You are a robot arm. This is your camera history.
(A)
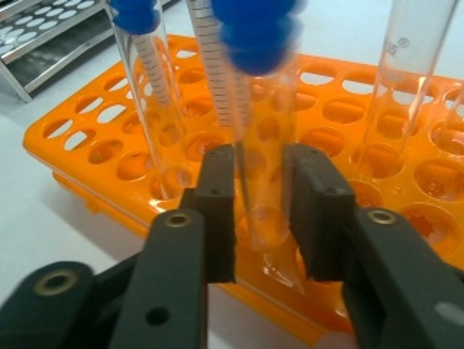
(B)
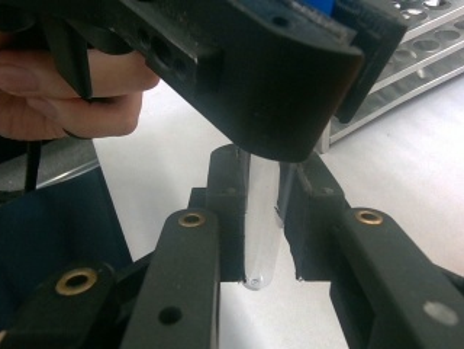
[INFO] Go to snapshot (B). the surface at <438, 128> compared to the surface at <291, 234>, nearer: the surface at <291, 234>
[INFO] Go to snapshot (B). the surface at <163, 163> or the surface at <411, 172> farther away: the surface at <163, 163>
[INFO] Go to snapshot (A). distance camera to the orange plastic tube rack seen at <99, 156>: 6 in
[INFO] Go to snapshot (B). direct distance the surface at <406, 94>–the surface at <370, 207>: 4 in
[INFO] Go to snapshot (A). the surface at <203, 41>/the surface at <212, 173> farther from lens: the surface at <203, 41>
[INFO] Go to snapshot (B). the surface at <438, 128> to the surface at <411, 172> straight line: 2 in
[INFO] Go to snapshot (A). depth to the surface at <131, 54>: 4 in
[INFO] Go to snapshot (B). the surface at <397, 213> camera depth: 8 in
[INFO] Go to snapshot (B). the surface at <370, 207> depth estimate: 8 in
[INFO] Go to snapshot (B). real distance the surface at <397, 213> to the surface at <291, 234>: 6 in
